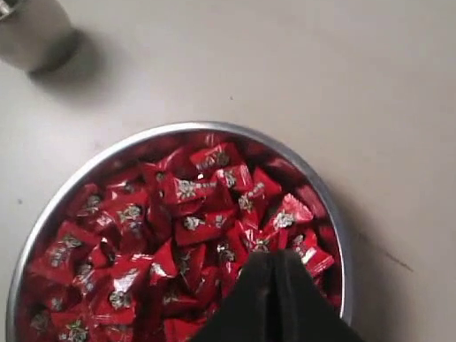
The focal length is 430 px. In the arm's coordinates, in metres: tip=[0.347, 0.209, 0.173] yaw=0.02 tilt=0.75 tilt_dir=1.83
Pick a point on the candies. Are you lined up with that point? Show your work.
Candies: pixel (163, 255)
Going straight down, the gripper lands at: (329, 313)
Error right in the image: about -0.100 m
Error up in the image: about 0.032 m
Image right, in the arm's axes = (cos(yaw), sin(yaw)) = (cos(0.02), sin(0.02)) = (1.000, 0.020)
Image up, in the arm's axes = (-sin(yaw), cos(yaw)) = (-0.020, 1.000)
Move = error right * image right + error up * image up = -0.100 * (1.000, 0.020) + 0.032 * (-0.020, 1.000) = (-0.101, 0.030) m
New position = tip + move = (0.347, 0.209) + (-0.101, 0.030) = (0.246, 0.239) m
Length of the move = sqrt((-0.101)^2 + 0.030^2) = 0.105 m
Lined up (within 0.02 m)? 0.105 >= 0.02, so no
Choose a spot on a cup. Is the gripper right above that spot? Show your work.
Cup: pixel (26, 22)
Going straight down, the gripper lands at: (329, 313)
Error right in the image: about -0.239 m
Error up in the image: about 0.228 m
Image right, in the arm's axes = (cos(yaw), sin(yaw)) = (cos(0.02), sin(0.02)) = (1.000, 0.020)
Image up, in the arm's axes = (-sin(yaw), cos(yaw)) = (-0.020, 1.000)
Move = error right * image right + error up * image up = -0.239 * (1.000, 0.020) + 0.228 * (-0.020, 1.000) = (-0.244, 0.223) m
New position = tip + move = (0.347, 0.209) + (-0.244, 0.223) = (0.103, 0.432) m
Length of the move = sqrt((-0.244)^2 + 0.223^2) = 0.331 m
Lined up (within 0.02 m)? 0.331 >= 0.02, so no
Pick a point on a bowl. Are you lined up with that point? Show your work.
Bowl: pixel (49, 211)
Going straight down, the gripper lands at: (329, 313)
Error right in the image: about -0.196 m
Error up in the image: about 0.068 m
Image right, in the arm's axes = (cos(yaw), sin(yaw)) = (cos(0.02), sin(0.02)) = (1.000, 0.020)
Image up, in the arm's axes = (-sin(yaw), cos(yaw)) = (-0.020, 1.000)
Move = error right * image right + error up * image up = -0.196 * (1.000, 0.020) + 0.068 * (-0.020, 1.000) = (-0.197, 0.064) m
New position = tip + move = (0.347, 0.209) + (-0.197, 0.064) = (0.150, 0.273) m
Length of the move = sqrt((-0.197)^2 + 0.064^2) = 0.207 m
Lined up (within 0.02 m)? 0.207 >= 0.02, so no
